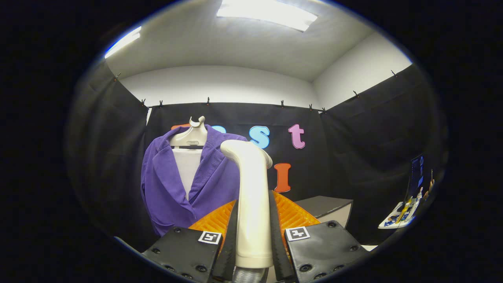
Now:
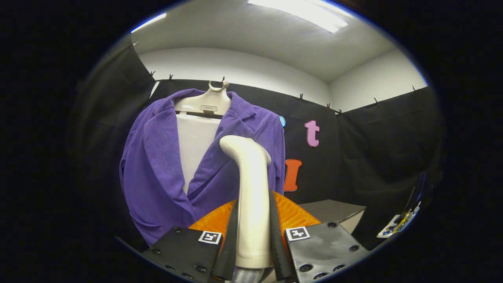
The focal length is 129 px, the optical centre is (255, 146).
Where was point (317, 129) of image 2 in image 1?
[301, 131]
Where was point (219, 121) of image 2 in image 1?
[201, 151]
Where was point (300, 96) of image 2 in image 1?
[281, 103]
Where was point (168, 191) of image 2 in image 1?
[176, 199]
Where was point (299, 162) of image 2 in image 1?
[288, 165]
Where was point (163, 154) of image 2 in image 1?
[170, 177]
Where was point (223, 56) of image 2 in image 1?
[205, 73]
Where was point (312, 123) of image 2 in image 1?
[296, 127]
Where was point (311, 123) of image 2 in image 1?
[294, 127]
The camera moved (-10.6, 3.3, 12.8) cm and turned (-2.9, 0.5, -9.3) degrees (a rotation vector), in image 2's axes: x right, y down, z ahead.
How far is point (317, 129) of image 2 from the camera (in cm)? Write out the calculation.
Same point in image 1: (301, 131)
Lens distortion: too large to triangulate
Estimated depth ~ 114.4 cm
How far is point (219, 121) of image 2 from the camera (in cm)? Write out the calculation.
Same point in image 1: (201, 151)
Lens distortion: too large to triangulate
Estimated depth ~ 29.0 cm
